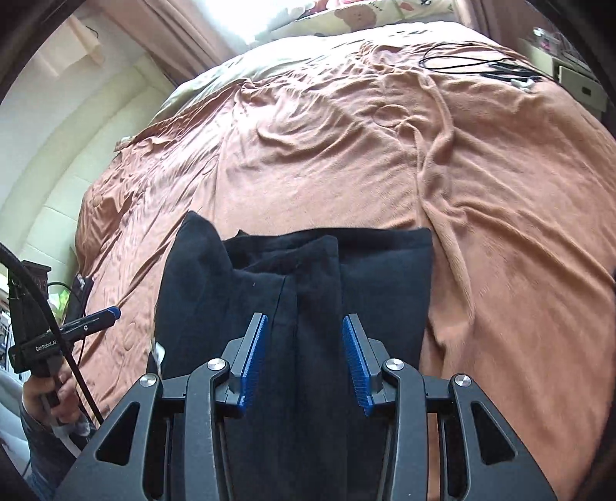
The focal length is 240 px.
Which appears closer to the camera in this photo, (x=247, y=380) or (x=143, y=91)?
(x=247, y=380)

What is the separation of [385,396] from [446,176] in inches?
9.07

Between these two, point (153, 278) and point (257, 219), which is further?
point (153, 278)

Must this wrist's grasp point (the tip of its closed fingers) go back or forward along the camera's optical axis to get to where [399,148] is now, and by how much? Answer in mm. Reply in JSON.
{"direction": "forward", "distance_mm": 126}

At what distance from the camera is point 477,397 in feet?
0.181

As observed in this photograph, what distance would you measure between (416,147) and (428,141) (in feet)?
0.057

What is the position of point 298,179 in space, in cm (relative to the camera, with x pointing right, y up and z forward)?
(-1.1, 10.6, 31.2)

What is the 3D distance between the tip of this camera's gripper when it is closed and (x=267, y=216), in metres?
0.207

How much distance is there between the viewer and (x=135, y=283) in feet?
1.484

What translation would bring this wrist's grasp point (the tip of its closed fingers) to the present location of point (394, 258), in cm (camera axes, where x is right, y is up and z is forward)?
(7.3, 3.7, 6.9)

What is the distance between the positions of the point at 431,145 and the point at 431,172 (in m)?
0.046

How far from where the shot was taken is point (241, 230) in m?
0.297

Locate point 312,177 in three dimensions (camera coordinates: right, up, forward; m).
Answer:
(0.008, 0.104, 0.300)

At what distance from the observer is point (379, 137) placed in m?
0.275

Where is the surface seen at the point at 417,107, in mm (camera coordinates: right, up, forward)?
(153, 210, 265)

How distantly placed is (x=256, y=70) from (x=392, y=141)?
0.765m

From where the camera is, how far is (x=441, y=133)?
0.765 feet

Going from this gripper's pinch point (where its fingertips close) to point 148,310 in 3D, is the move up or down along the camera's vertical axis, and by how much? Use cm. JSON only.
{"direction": "down", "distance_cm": 6.0}

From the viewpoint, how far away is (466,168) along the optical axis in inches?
8.17

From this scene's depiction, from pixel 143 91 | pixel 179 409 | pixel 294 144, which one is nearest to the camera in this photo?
pixel 179 409

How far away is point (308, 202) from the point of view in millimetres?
284

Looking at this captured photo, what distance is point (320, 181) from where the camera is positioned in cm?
29.0

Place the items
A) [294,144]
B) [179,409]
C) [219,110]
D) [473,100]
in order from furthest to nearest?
[219,110], [294,144], [473,100], [179,409]

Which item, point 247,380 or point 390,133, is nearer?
point 247,380

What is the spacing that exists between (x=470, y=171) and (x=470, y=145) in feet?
0.149

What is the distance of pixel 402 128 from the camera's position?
0.264 metres

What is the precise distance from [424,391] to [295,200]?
0.264 m
